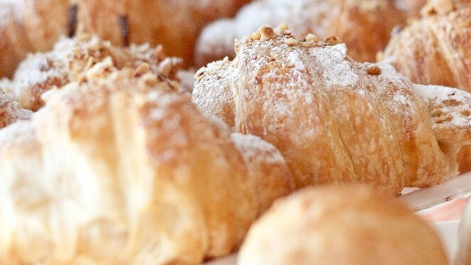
If you measured from the camera, would the point at <431, 186> or the point at <375, 32> be closer?
the point at <431, 186>
Which sits in front relative to the camera, the blurred pastry in background at <309, 18> or the sugar-dusted croissant at <99, 190>?
the sugar-dusted croissant
Could you estimate how far the point at <184, 37> is from the camera? (Unit: mm)
684 millimetres
Could you work out the distance between the blurred pastry in background at <309, 18> and the sugar-dusted croissant at <99, 190>? (Unit: mm)
240 millimetres
Need depth of the point at <91, 92> from the camera. (Unit: mm)
475 millimetres
What's the length of the vector from the point at <184, 37> to the point at <91, 92>? (Unit: mm)
211 millimetres
